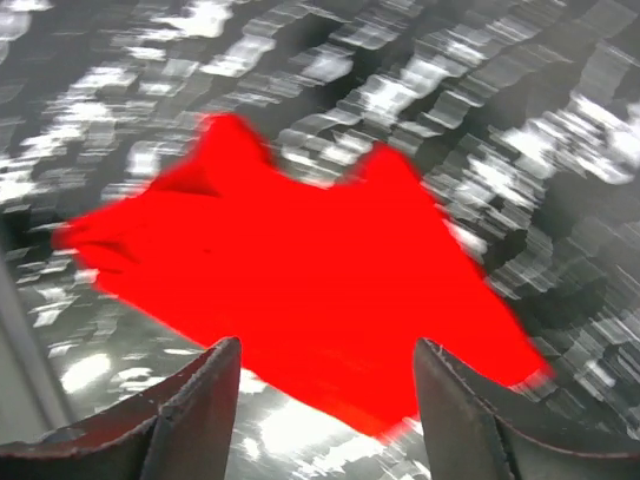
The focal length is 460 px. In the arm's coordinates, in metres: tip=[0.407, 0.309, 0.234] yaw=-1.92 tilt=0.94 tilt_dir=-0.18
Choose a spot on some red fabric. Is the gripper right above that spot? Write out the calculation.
Red fabric: at (330, 280)
Spot straight below the gripper: (393, 325)
Gap right in the picture ≈ -0.048 m
Gap up in the picture ≈ 0.037 m
Picture right, in the arm's axes = (cos(yaw), sin(yaw)) = (cos(-1.92), sin(-1.92)) = (-0.342, -0.940)
Picture up, in the arm's axes = (-sin(yaw), cos(yaw)) = (0.940, -0.342)
Move = gap right × picture right + gap up × picture up = -0.048 × (-0.342, -0.940) + 0.037 × (0.940, -0.342) = (0.051, 0.032) m
Goal = tip + move = (0.407, 0.309) + (0.051, 0.032) = (0.458, 0.341) m
Length of the move = √(0.051² + 0.032²) = 0.060 m
Lined up (within 0.02 m)? 0.060 ≥ 0.02, so no
